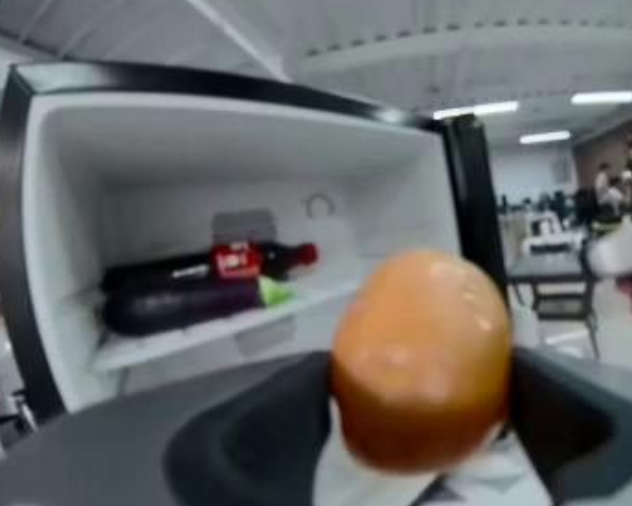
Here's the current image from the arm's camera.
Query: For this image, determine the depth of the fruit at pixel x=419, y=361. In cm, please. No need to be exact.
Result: 7
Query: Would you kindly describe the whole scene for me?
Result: A gripper holds a shiny, round orange object in front of an open white compartment with a dark frame. Inside, a dark bottle with a red label and red cap lies next to what looks like an eggplant. Behind it is a large room with ceiling lights, furniture and people in the distance.
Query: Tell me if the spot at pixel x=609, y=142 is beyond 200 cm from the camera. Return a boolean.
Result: true
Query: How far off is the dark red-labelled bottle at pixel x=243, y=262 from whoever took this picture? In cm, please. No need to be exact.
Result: 32
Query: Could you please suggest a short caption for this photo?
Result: Gripper holding a round orange object
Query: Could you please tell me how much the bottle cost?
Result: I'm sorry, but I can't tell the bottle's price from this photo.
